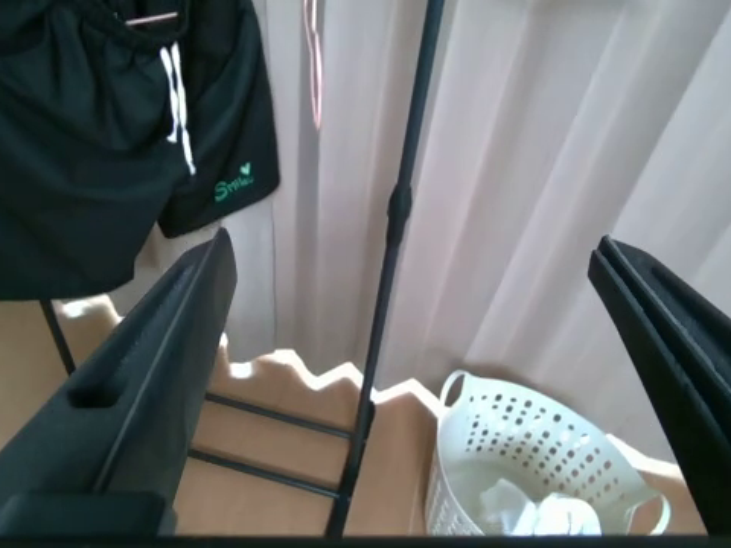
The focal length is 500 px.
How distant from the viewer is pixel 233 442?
133.1 centimetres

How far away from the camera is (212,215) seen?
1.041 metres

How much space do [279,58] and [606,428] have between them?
1.308 metres

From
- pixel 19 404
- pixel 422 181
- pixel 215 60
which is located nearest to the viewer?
pixel 215 60

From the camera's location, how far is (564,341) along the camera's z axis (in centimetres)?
120.4

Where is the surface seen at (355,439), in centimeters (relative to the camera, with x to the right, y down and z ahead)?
(-2.2, 40.9, 120.3)

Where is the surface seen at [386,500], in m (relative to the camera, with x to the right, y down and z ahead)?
(0.056, 0.593, 1.269)

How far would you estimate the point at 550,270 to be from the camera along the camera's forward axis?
3.525ft

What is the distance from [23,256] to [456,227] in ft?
2.576

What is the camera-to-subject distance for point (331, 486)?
1.273 metres

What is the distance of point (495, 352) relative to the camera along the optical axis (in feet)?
4.242

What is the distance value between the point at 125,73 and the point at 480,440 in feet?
3.752

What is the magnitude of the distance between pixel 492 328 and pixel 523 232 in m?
0.308

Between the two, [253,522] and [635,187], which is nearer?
[635,187]

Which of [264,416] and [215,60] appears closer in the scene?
[215,60]

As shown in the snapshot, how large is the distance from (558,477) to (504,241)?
0.640 meters

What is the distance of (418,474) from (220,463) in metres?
0.532

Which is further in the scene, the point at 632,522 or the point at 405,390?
the point at 405,390

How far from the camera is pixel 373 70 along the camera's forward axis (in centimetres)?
90.1

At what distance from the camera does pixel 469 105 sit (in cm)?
87.7

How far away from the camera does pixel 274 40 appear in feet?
2.987

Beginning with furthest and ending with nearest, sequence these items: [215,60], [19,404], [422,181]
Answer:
[19,404], [422,181], [215,60]

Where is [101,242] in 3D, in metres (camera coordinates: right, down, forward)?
(-0.420, -0.050, 0.786)
